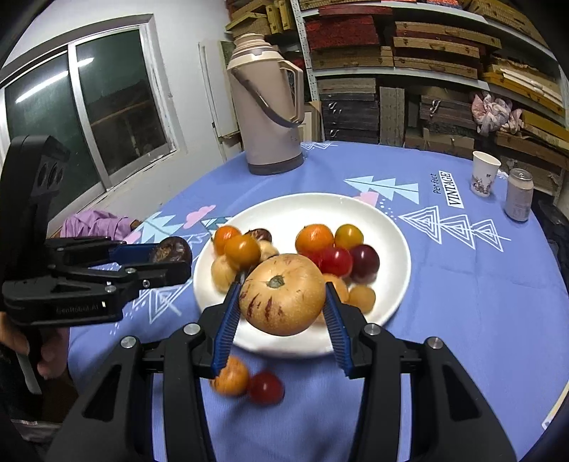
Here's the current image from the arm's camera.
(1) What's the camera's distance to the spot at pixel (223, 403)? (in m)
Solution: Estimated at 0.152 m.
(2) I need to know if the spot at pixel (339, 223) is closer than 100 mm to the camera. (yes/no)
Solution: No
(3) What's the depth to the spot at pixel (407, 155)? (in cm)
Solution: 51.5 cm from the camera.
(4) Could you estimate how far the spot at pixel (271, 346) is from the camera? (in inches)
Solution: I'd say 7.2 in.
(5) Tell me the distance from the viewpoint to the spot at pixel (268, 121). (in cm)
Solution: I'd estimate 46.6 cm.
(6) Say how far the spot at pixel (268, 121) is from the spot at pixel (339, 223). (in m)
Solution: approx 0.312 m
